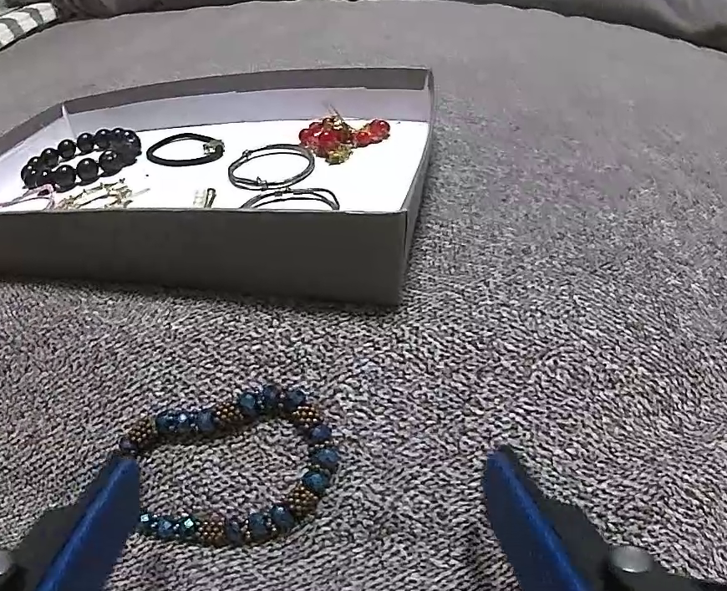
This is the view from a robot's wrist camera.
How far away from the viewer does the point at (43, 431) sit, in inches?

6 in or so.

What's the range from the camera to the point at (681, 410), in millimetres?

Its depth is about 143 mm.

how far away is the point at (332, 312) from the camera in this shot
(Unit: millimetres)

172 mm from the camera.

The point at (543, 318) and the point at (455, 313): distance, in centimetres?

Best guess: 3 cm.

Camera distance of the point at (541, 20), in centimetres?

Roughly 63 cm.

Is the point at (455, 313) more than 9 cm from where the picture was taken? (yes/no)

Yes

